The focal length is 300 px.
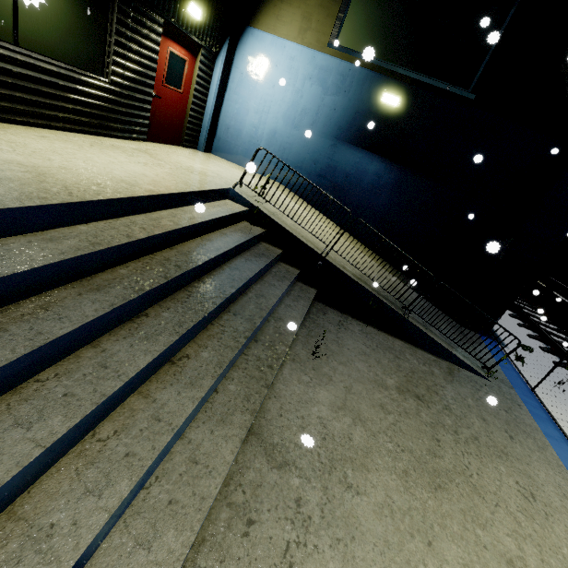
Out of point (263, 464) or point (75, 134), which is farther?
point (75, 134)

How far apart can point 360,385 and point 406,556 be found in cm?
201

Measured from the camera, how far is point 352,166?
8.52 metres

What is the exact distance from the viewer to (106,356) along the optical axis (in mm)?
2457

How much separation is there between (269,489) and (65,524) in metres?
1.58

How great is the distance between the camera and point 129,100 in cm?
617

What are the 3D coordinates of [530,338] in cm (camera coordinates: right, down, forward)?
(776, 173, 923)

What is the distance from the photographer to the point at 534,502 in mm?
3652

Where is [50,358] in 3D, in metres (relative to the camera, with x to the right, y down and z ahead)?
(-1.70, 0.54, 2.17)

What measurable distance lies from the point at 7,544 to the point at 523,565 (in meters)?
4.26

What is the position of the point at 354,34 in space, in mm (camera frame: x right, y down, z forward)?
(1830, -6478, 7567)

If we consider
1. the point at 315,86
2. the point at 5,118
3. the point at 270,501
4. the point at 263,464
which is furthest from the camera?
the point at 315,86

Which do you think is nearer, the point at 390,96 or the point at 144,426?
the point at 144,426

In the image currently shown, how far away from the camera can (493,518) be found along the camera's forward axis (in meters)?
3.25

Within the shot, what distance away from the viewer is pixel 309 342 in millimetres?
4935

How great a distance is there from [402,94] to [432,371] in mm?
6909

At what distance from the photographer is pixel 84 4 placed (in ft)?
15.6

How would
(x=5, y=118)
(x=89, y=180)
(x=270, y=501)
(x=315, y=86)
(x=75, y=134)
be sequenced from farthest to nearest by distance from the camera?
(x=315, y=86) → (x=75, y=134) → (x=5, y=118) → (x=89, y=180) → (x=270, y=501)

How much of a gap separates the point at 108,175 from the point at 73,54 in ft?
9.27

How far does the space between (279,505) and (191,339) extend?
180 cm

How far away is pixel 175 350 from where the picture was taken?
3007mm

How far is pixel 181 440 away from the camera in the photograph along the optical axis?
2.57 m

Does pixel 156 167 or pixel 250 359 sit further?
pixel 156 167
